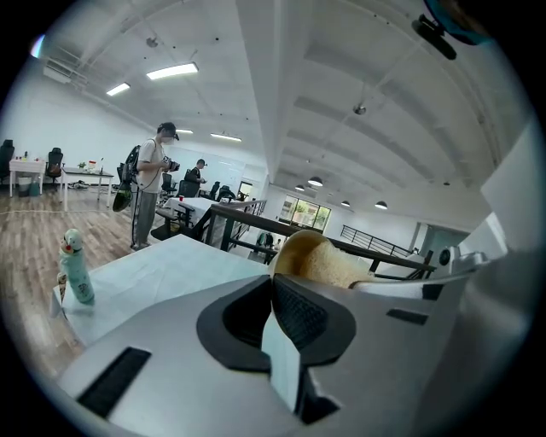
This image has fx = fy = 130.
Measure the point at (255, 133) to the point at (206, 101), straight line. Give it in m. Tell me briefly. Somewhere around 2.10 meters.
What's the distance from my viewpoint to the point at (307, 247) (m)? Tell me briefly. Roughly 0.14 meters from the viewpoint.
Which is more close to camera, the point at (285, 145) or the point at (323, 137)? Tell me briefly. The point at (323, 137) is closer to the camera.
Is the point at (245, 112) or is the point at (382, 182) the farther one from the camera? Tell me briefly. Looks like the point at (382, 182).
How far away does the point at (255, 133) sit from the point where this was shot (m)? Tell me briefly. 4.55 meters from the camera.
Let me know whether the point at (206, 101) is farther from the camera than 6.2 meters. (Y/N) N.
